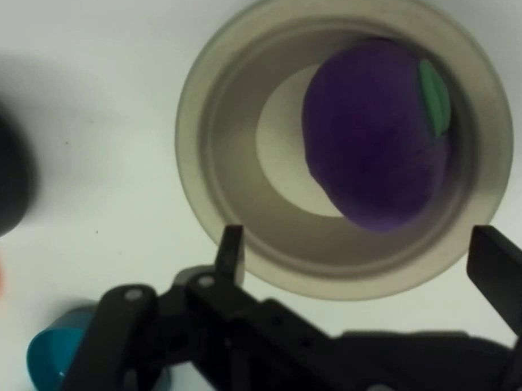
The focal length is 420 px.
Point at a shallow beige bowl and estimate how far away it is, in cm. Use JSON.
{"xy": [327, 259], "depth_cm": 23.3}
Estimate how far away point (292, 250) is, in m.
0.24
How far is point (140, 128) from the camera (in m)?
0.26
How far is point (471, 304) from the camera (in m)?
0.25
